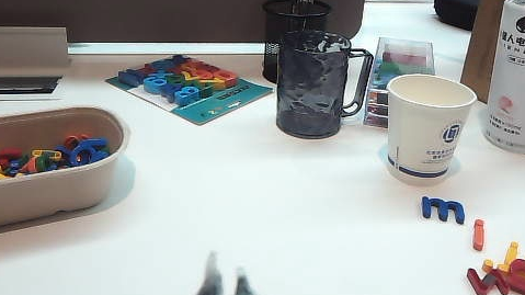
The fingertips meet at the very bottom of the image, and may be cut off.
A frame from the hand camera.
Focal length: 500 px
Query: Compute the distance from the fingertips to the beige tray at (14, 195).
Result: Around 0.324 m
